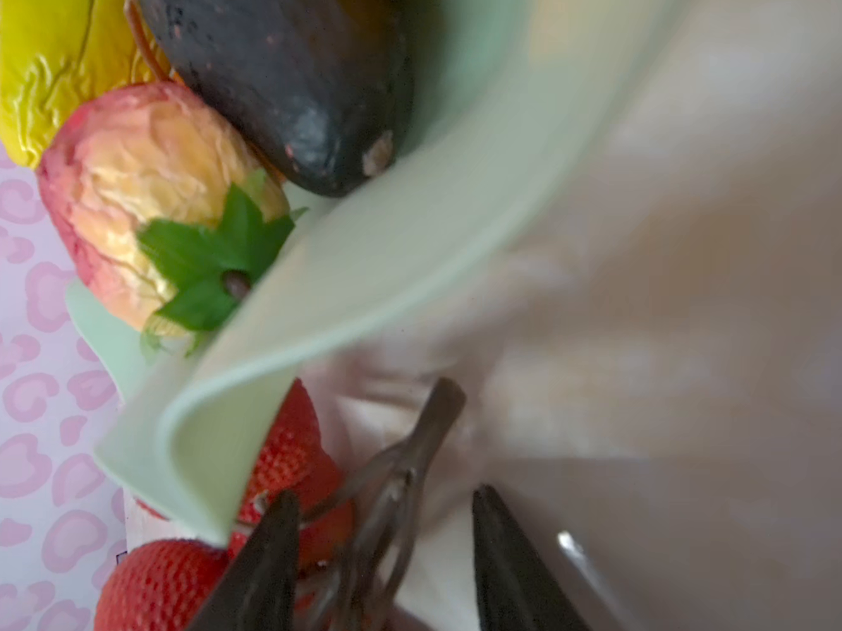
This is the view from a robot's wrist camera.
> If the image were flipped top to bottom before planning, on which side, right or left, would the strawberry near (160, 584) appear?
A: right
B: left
B
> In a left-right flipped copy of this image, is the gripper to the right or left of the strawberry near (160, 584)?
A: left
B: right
A
